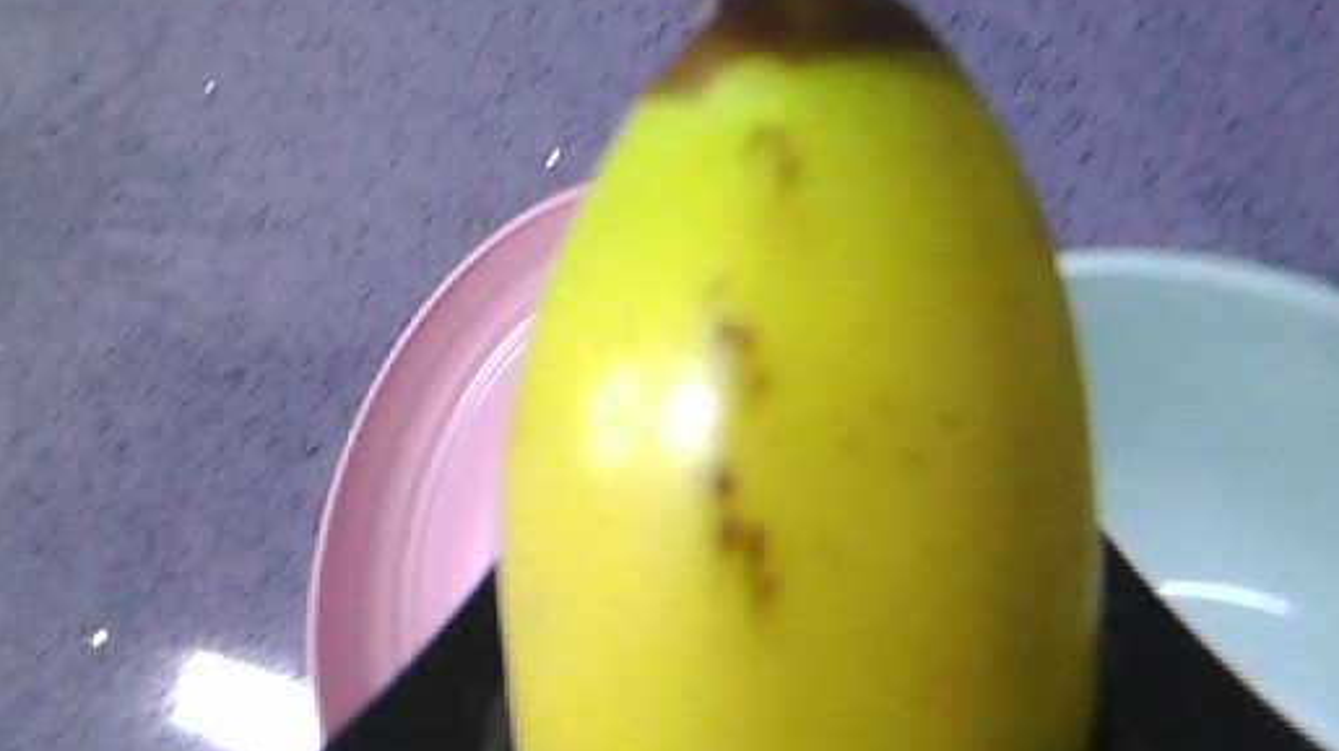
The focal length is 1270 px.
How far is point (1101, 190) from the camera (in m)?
0.31
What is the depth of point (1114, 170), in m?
0.31
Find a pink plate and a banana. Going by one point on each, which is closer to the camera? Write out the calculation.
Pink plate: at (412, 534), depth ≈ 40.5 cm
Banana: at (804, 557), depth ≈ 6.4 cm
Comparison: 6.4 < 40.5
Closer to the camera: banana
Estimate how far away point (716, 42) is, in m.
0.07
